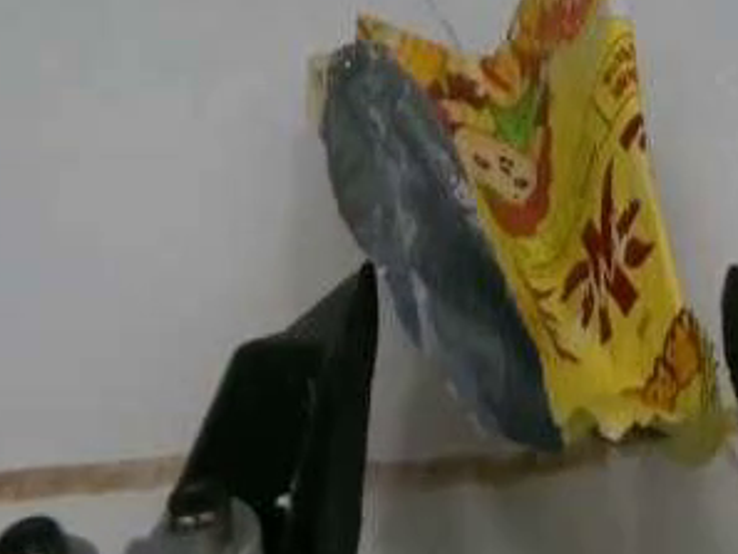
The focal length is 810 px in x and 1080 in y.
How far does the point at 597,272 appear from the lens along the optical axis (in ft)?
0.41

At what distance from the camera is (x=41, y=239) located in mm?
170

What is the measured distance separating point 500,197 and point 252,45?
8.7cm

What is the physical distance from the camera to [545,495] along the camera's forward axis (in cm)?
12.8

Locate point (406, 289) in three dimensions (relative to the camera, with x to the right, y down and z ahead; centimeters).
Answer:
(0.6, 0.2, 13.4)

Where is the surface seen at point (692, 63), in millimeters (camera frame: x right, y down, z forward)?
(79, -39, 190)

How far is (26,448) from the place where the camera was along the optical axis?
0.466 ft

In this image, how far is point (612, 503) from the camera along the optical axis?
12.7cm

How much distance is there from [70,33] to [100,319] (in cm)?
7.7

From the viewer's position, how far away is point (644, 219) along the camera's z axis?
12.2 cm

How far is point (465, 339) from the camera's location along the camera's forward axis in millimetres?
127

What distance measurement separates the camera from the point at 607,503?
127 millimetres

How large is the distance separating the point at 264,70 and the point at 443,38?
44mm

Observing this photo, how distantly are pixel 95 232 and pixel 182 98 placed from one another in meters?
0.04

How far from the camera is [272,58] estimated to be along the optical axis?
20.0 cm

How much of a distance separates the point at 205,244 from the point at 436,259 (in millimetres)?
56

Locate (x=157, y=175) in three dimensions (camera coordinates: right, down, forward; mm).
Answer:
(-44, -16, 179)

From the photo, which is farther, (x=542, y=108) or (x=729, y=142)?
(x=729, y=142)
